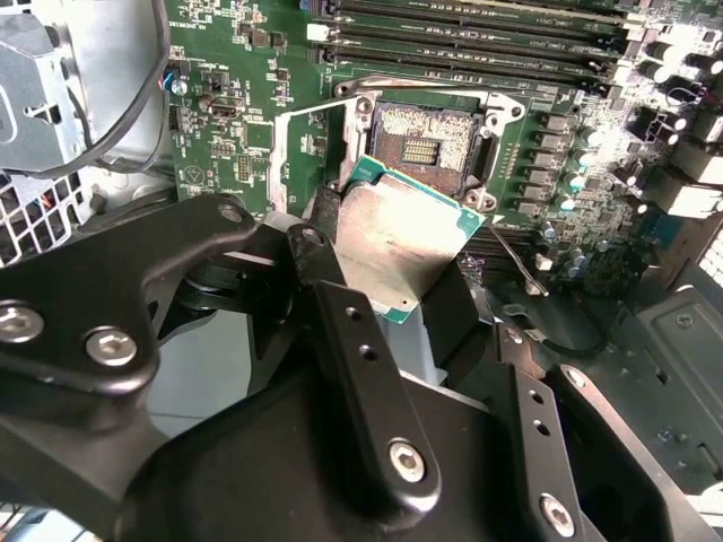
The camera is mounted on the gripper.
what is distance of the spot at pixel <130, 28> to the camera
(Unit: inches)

9.1 inches

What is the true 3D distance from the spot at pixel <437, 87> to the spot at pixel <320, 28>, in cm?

6.7 centimetres

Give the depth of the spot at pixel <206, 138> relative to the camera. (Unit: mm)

255 millimetres

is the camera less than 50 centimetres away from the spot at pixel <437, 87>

Yes

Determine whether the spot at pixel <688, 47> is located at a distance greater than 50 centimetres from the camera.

No

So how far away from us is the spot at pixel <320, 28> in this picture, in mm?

206 millimetres

